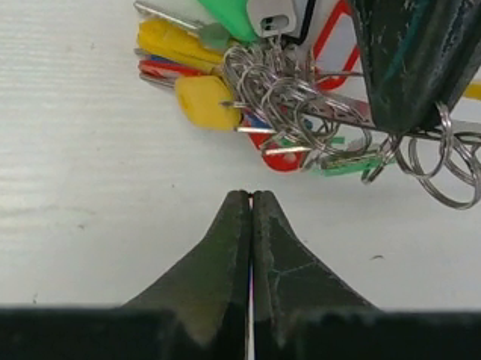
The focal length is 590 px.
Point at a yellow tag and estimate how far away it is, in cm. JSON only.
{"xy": [201, 94], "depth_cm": 25.3}
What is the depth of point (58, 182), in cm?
26.3
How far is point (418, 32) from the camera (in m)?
0.117
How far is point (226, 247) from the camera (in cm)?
10.2
